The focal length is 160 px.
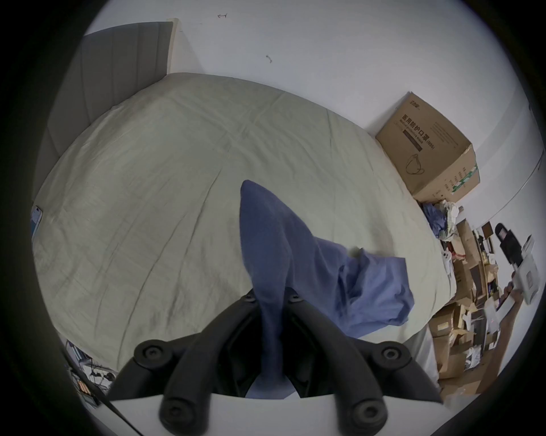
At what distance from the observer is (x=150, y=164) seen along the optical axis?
0.251 m

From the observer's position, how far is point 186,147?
11.86 inches

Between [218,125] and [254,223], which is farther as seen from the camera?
[218,125]

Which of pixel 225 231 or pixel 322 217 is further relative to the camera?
pixel 322 217

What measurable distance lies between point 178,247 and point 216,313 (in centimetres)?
10.7

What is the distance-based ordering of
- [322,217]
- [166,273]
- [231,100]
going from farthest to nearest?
[231,100]
[322,217]
[166,273]

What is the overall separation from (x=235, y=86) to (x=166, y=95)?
341 mm

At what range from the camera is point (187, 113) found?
0.368 metres

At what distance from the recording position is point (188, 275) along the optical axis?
192 millimetres

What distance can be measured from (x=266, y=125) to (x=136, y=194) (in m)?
0.401

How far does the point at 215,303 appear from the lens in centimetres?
18.7

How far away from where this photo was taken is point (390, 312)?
24.1 centimetres

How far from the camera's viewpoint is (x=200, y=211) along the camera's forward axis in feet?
0.802

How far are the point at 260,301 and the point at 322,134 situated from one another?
2.085 ft

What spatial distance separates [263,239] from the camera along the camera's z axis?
131mm

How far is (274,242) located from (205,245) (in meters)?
0.138

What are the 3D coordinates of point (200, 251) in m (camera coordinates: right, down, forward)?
(-0.105, 0.048, 0.215)

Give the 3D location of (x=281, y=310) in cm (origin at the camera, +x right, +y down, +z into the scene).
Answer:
(0.5, 5.4, 8.4)

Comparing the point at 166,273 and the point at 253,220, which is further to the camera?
the point at 166,273

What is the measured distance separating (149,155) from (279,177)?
11.49 inches

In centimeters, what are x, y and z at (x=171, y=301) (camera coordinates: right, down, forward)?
(-13.4, 10.9, 16.5)

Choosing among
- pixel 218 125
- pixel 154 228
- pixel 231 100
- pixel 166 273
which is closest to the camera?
pixel 166 273

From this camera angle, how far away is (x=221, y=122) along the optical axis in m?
0.387
